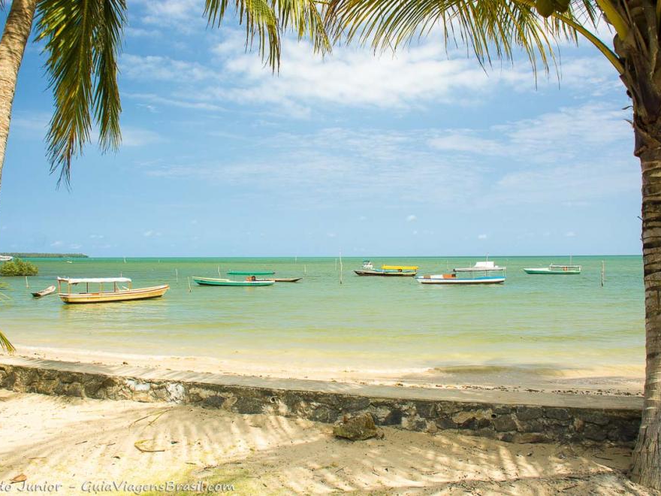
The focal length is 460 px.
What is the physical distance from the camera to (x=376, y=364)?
31.7 ft

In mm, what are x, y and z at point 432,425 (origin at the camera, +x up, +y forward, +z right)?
(-1337, 3506, 762)

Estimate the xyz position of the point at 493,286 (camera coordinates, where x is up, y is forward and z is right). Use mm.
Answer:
(-3261, 39368, 13689)

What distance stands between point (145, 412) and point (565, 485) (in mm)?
3174

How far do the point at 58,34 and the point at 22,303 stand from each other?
86.3 ft

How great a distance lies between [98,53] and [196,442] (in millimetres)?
4367

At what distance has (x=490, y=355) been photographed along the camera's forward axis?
36.0 feet

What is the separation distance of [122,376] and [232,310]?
59.0ft

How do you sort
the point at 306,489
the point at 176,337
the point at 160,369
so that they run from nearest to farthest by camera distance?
1. the point at 306,489
2. the point at 160,369
3. the point at 176,337

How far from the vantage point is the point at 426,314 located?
19801mm

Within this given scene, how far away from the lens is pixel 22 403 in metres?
4.19

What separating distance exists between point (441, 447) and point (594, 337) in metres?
12.6

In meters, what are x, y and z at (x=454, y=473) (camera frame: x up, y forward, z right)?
(-1.43, 2.96, 0.78)

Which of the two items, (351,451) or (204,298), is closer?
(351,451)

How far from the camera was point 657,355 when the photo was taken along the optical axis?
9.45ft

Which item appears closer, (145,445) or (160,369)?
(145,445)

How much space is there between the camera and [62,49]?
4.85m

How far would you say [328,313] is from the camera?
20.8 meters

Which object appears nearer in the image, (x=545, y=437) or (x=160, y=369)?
(x=545, y=437)

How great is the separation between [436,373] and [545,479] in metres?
5.95

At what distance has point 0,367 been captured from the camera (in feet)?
15.3

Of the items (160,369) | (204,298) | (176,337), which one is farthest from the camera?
(204,298)

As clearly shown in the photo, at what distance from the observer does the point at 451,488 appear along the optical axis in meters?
2.72
